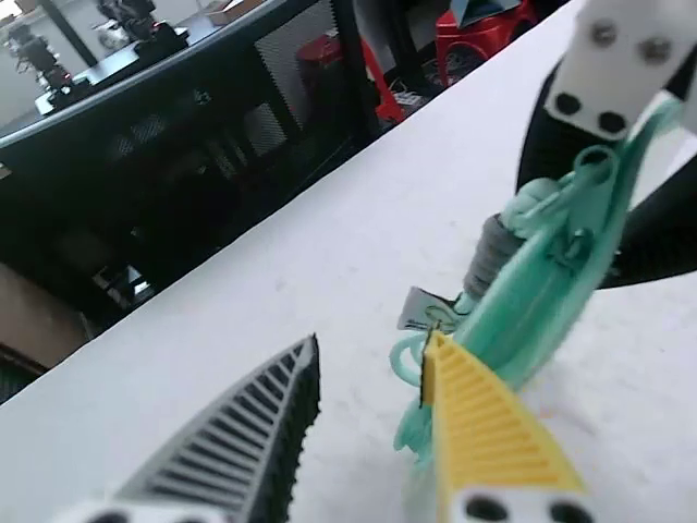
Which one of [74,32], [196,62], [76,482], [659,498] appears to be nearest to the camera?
[659,498]

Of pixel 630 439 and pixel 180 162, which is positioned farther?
pixel 180 162

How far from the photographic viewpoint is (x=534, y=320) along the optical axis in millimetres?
172

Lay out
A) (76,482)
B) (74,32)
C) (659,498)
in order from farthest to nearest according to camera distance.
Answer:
(74,32), (76,482), (659,498)

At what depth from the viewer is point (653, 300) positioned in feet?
1.044

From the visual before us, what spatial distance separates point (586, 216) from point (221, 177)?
552mm

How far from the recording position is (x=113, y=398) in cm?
44.1

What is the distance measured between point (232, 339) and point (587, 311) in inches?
11.38

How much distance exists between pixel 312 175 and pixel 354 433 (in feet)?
1.553

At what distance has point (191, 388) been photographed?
416 millimetres

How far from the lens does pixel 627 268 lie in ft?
0.555

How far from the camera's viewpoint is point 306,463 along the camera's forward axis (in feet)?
1.064

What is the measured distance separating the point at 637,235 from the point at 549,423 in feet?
0.534

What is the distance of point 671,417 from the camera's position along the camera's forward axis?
26.4cm

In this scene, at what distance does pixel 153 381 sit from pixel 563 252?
38.4 centimetres

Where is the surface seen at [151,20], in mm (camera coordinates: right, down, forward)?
(-414, -506, 1033)

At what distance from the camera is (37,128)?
1.555ft

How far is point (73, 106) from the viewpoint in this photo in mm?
479

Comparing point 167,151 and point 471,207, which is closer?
point 471,207

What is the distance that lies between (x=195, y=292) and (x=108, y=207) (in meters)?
0.186

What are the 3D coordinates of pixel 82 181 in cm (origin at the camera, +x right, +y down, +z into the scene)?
(-30.1, -9.0, 55.6)

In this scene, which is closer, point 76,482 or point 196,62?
point 76,482

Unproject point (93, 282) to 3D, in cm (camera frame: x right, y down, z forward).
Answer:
(-77.6, 6.4, 149.5)
